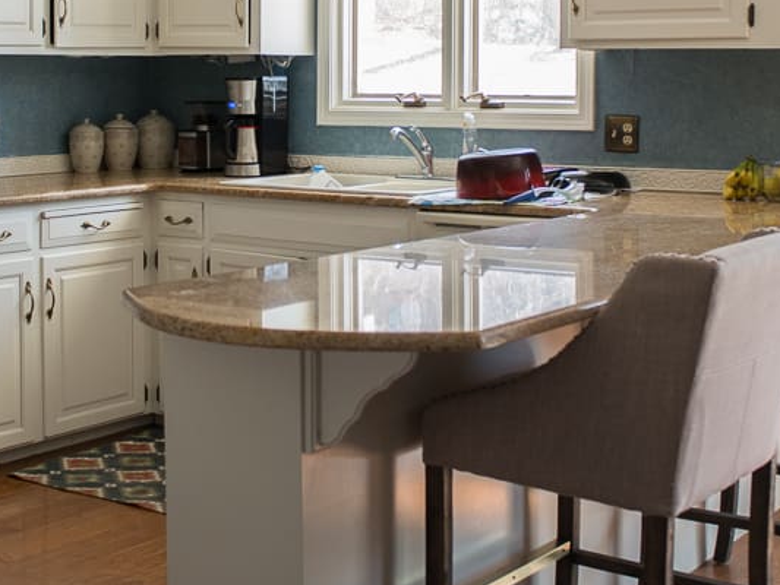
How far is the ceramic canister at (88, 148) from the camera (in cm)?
544.1
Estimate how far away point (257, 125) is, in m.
5.352
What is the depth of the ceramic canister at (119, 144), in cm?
554.3
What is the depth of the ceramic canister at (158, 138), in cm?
566.8
